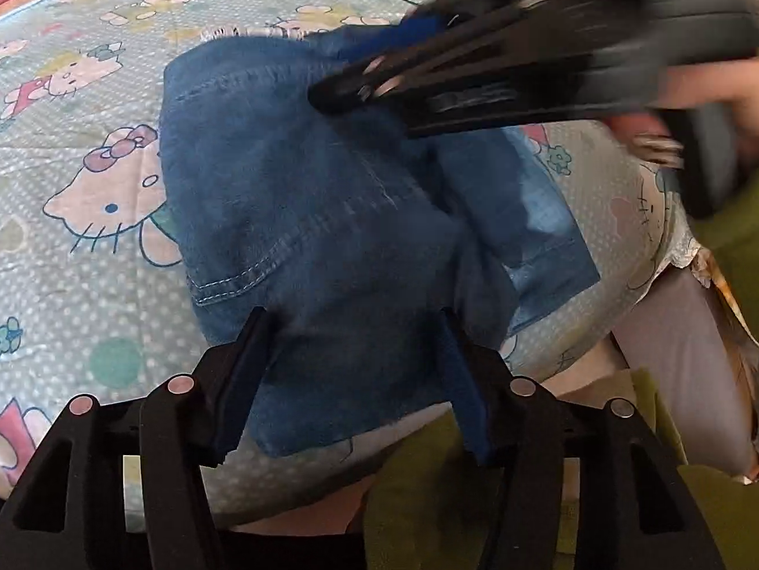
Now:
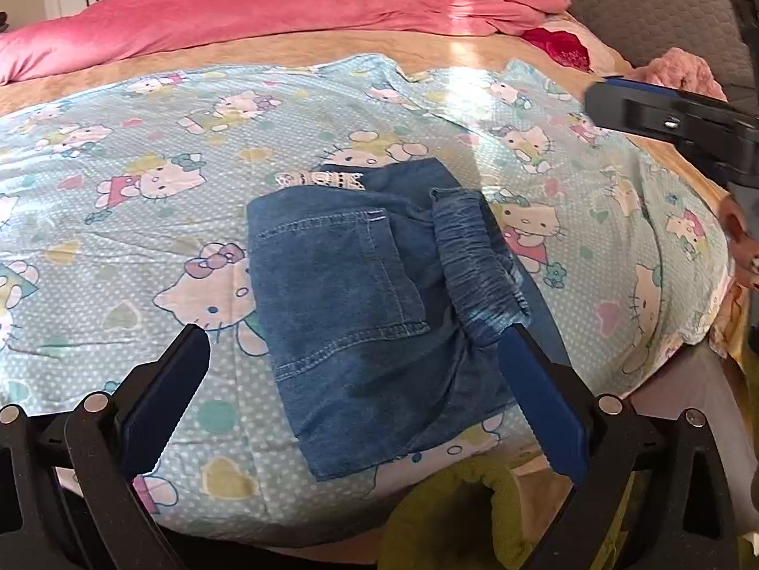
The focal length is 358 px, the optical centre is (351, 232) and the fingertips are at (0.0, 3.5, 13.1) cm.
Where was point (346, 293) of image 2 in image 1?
[296, 167]
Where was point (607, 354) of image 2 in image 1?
[622, 261]
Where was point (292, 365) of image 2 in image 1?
[229, 283]
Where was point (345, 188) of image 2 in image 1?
[291, 41]
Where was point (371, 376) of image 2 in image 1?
[342, 289]
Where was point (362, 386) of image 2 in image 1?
[328, 307]
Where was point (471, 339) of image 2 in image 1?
[481, 238]
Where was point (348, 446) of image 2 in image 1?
[313, 404]
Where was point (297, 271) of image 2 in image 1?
[227, 142]
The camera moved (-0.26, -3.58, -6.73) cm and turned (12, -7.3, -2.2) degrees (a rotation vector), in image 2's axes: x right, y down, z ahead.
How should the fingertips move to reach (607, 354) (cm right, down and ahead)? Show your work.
In image 1: (622, 261)
Lens distortion: large, but it mostly cancels out here
Corrected for the turn = (622, 261) rotated by (-12, 7.3, 2.2) degrees = (715, 361)
Shift in x = 715 - 607 = 108 px
Pixels from centre = 715 - 351 = 364 px
Depth = (focal length · move right - pixels from centre · move ahead) / shift = (358 · (-0.26) - 364 · (-6.73)) / 108 = (-93.08 - (-2449.72)) / 108 = 2356.64 / 108 = 21.8 cm
Right of the camera ≈ 20.3 cm
Down from the camera ≈ 9.7 cm
Offset = (right, down, depth) - fingertips = (20.3, 9.7, 21.8) - (0.0, 3.5, 13.1) = (20.3, 6.2, 8.7) cm
Between the fingers? no
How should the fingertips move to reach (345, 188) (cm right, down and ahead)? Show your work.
In image 1: (291, 41)
Lens distortion: too large to triangulate
Depth by eye ≈ 26.2 cm
Right of the camera = (x - centre x) · depth / focal length = (345 - 351) · 26.2 / 358 = -0.4 cm
Down from the camera = (y - centre y) · depth / focal length = (188 - 232) · 26.2 / 358 = -3.2 cm
Offset = (right, down, depth) - fingertips = (-0.4, -3.2, 26.2) - (0.0, 3.5, 13.1) = (-0.4, -6.7, 13.1) cm
Between the fingers? no
